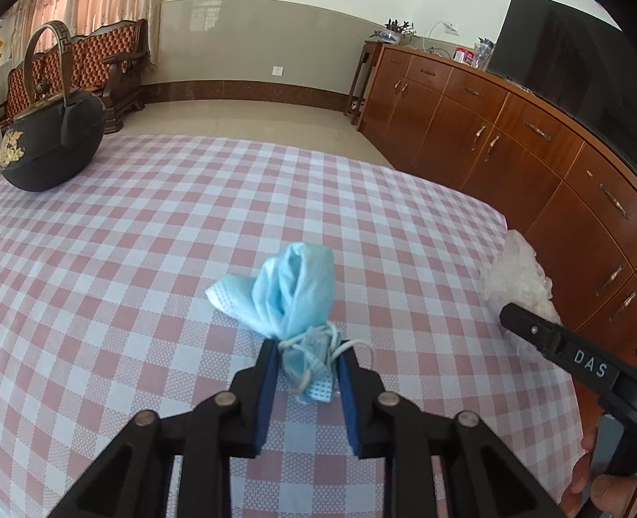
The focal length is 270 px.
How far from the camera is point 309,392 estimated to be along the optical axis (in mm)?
104

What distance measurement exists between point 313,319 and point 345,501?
0.085 m

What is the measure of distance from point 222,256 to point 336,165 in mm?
181

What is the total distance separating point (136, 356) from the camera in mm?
104

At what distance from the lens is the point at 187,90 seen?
177.4cm

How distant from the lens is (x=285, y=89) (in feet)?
6.594

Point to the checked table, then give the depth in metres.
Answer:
(116, 262), 0.138 metres

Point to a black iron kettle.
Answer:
[52, 152]

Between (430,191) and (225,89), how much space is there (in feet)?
7.499

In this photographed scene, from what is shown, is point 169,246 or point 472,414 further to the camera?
point 169,246

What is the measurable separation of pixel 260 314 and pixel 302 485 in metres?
0.080

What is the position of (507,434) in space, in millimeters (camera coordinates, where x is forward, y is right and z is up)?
(110, 123, -106)

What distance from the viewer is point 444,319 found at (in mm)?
165

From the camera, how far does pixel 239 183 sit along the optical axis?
0.735 ft

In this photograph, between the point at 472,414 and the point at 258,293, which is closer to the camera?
the point at 472,414

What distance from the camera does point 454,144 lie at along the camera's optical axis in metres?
1.042

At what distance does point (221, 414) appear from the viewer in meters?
0.065

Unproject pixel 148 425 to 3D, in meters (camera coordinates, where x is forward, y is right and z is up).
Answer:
(0.054, -0.049, -0.047)

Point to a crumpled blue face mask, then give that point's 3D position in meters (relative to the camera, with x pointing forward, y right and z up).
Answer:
(289,288), at (0.112, -0.012, -0.013)

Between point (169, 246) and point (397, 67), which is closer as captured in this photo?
point (169, 246)
